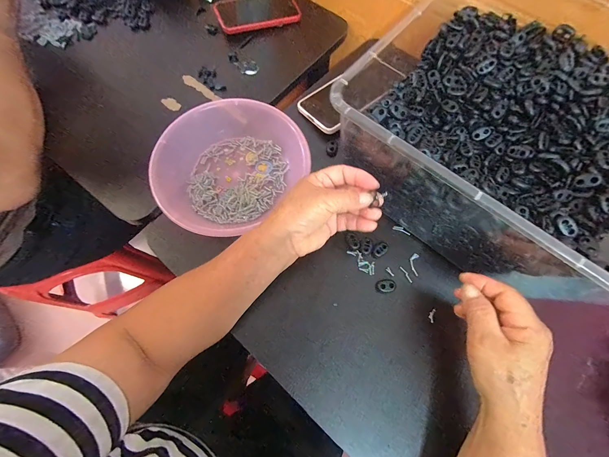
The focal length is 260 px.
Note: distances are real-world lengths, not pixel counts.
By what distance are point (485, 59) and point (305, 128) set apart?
0.238 meters

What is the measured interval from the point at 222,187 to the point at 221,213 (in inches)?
1.48

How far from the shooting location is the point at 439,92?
0.315m

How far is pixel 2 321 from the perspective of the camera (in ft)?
3.244

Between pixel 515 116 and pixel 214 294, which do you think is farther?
pixel 515 116

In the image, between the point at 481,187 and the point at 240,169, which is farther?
the point at 240,169

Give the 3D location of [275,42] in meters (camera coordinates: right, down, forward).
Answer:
(-0.050, -0.323, 0.454)

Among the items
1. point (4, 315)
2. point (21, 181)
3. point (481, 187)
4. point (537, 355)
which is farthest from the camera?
point (4, 315)

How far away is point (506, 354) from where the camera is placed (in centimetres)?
21.0

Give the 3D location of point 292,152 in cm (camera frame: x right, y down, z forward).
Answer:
(-1.5, -10.1, 34.8)

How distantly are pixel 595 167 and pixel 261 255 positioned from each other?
355mm

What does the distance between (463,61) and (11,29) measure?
2.053 ft

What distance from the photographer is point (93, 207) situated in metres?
0.509

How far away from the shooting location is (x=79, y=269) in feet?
2.019

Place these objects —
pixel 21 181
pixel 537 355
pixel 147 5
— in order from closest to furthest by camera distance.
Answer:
pixel 537 355, pixel 21 181, pixel 147 5

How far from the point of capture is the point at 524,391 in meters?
0.202

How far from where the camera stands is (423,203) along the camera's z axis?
27.0cm

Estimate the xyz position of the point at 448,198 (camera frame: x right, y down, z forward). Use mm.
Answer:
(137, -29, 249)

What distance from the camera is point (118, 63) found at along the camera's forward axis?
1.476ft

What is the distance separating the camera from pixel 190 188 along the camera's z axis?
1.127ft

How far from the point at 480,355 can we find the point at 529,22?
379 millimetres

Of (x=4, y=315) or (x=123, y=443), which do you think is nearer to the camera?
(x=123, y=443)

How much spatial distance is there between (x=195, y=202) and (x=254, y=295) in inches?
5.90
